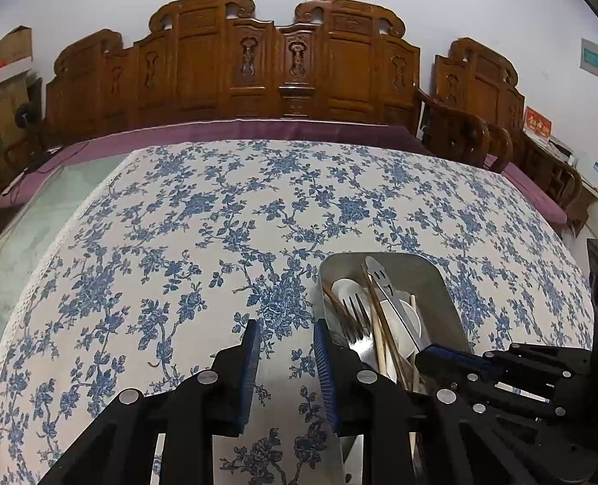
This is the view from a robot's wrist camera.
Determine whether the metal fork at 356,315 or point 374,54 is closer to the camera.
The metal fork at 356,315.
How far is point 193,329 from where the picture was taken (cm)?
Roughly 22.7 cm.
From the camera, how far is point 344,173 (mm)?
Roughly 478 mm.
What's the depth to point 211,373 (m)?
Roughly 0.078 m.
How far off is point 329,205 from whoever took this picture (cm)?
Roughly 39.3 cm.
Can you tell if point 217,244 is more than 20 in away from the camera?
Nope.
